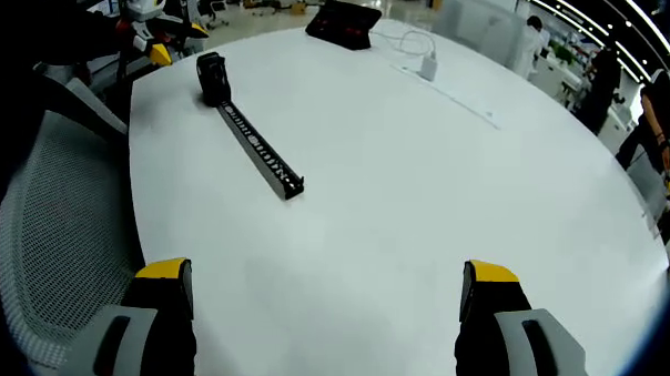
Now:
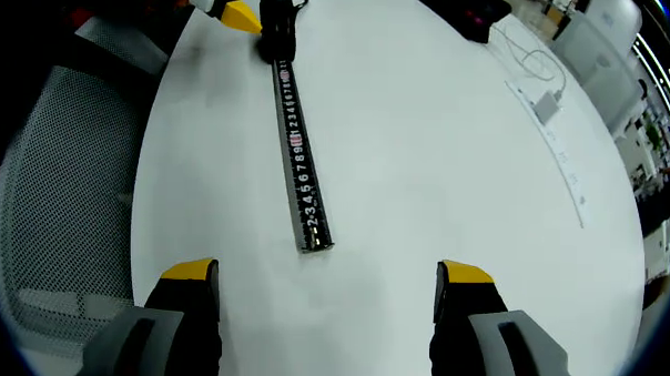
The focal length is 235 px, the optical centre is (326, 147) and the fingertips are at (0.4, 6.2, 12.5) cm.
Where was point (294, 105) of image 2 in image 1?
[243, 123]
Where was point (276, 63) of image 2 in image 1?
[220, 104]
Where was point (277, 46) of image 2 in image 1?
[216, 94]
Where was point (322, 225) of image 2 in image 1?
[299, 186]
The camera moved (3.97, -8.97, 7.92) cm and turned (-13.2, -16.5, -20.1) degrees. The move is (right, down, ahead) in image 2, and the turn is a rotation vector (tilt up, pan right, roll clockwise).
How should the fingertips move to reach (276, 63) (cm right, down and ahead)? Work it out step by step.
Match in image 1: (220, 104)
Lens distortion: too large to triangulate
Estimated depth ≈ 28.5 cm
Right of the camera ≈ -6.4 cm
Down from the camera ≈ -10.8 cm
From the fingertips = (right, down, depth) - fingertips = (-6.4, -10.8, 28.5) - (0.4, 6.2, 12.5) = (-6.8, -17.0, 16.0) cm
Is that point where the fingertips would close? no
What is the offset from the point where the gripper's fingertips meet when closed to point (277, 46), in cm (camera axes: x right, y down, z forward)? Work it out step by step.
Match in image 1: (216, 94)
Lens distortion: too large to triangulate
Estimated depth ≈ 28.0 cm
Right of the camera ≈ -6.3 cm
Down from the camera ≈ -13.2 cm
From the fingertips = (right, down, depth) - fingertips = (-6.3, -13.2, 28.0) - (0.4, 6.2, 12.5) = (-6.7, -19.4, 15.5) cm
Is that point where the fingertips would close? no
